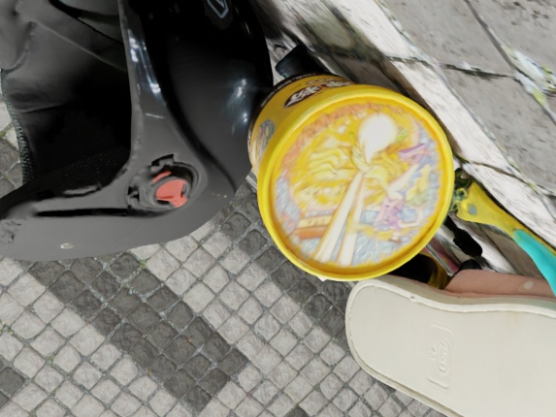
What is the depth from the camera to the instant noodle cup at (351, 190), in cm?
56.8
